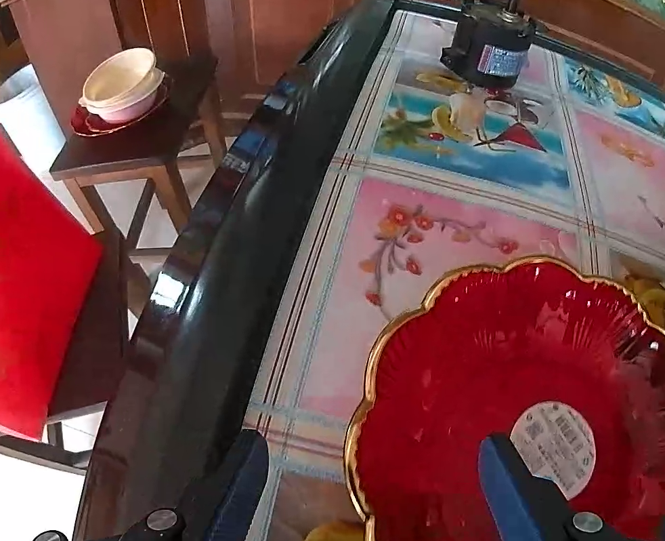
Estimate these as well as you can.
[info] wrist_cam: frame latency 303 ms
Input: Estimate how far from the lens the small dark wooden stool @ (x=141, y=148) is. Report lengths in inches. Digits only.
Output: 24.8
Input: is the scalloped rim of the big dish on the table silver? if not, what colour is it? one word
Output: gold
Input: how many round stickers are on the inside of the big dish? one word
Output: one
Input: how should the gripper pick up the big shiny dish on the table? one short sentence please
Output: grip it gently by the rim and keep it level so it doesn't slip or chip.
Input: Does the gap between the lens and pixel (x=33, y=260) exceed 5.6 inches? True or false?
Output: true
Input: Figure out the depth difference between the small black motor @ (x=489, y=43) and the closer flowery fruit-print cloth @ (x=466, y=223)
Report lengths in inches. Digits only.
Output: 1.8
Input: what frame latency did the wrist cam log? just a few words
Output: 303 ms
